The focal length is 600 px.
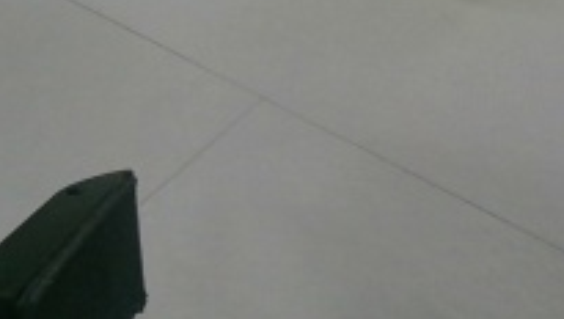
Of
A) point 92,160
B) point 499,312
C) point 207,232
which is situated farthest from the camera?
point 92,160

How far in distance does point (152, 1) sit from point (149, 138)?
71 mm

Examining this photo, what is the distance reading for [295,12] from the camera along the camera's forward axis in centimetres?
21.0

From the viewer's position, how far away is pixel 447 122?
169 millimetres

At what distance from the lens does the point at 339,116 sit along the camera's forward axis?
0.572ft

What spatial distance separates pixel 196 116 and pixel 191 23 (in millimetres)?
47

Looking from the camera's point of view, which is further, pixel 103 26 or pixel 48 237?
pixel 103 26

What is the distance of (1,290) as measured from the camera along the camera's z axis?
0.221ft

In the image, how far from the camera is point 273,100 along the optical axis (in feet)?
0.596

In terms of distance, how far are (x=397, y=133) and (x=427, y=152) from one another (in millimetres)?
11

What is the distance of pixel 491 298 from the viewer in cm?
13.2

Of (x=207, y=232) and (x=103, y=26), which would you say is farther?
(x=103, y=26)

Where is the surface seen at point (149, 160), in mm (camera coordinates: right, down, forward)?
(-37, 1, 170)

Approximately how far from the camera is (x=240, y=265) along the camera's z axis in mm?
145

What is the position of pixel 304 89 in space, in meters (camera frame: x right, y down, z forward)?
(0.007, -0.021, 0.183)

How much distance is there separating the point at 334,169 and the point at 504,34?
0.256ft

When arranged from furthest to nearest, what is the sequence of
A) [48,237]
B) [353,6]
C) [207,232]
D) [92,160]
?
[353,6] → [92,160] → [207,232] → [48,237]

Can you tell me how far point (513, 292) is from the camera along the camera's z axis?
132 mm

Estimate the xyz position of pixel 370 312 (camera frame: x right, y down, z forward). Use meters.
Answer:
(0.020, 0.034, 0.133)

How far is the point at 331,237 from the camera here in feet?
0.484

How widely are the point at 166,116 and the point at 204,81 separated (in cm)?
1.8

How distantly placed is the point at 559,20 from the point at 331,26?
0.247ft

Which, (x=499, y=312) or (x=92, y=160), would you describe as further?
(x=92, y=160)
